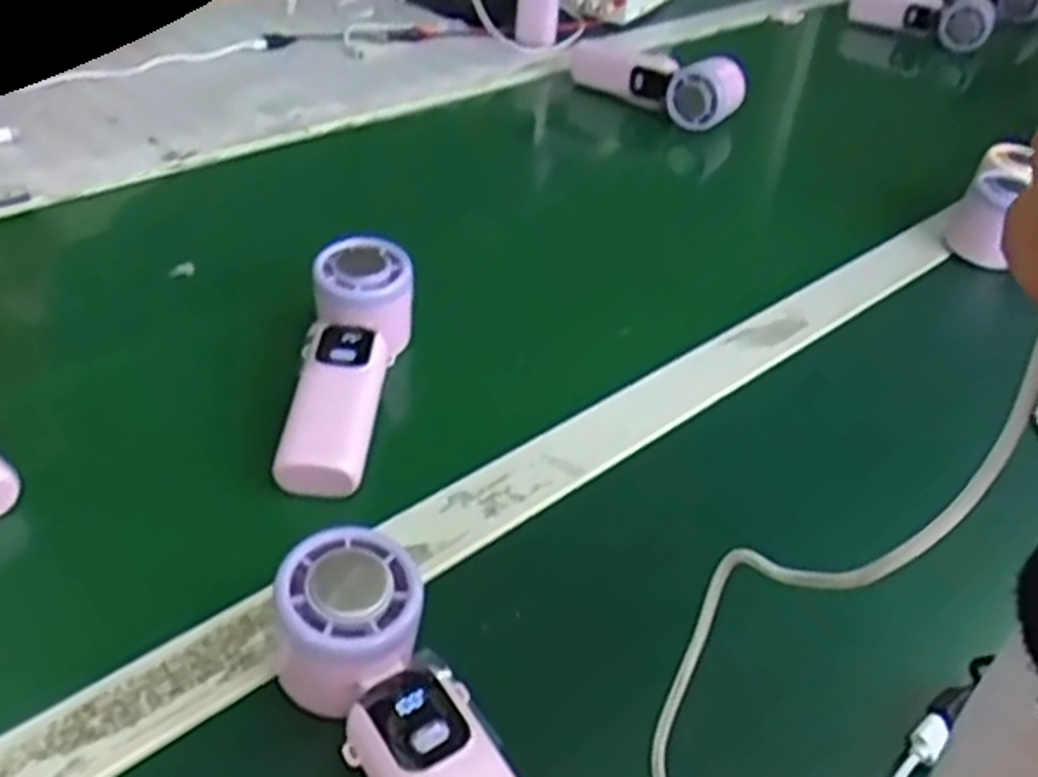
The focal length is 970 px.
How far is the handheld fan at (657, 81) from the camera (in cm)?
95.5
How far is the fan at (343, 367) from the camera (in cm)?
52.9
